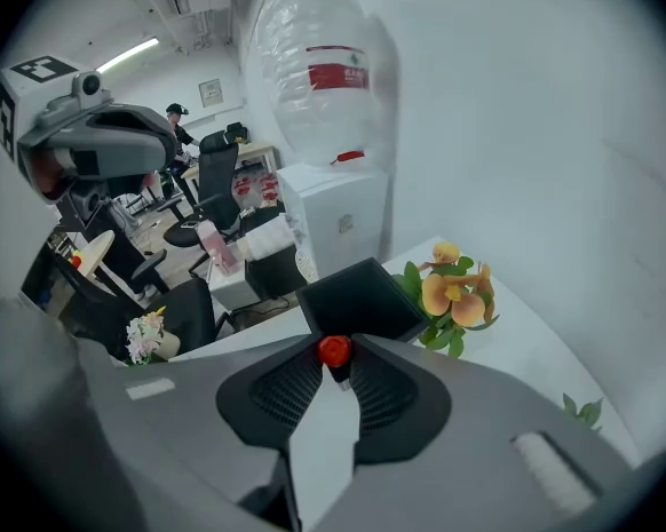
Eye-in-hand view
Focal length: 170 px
Report the depth value at the red cap at [334, 352]. Answer in a sentence.
The depth is 101 mm.
Estimate how far the point at [429, 122] lies from the point at [475, 215] in the physical scene. Answer in a sentence.
I get 232 mm.
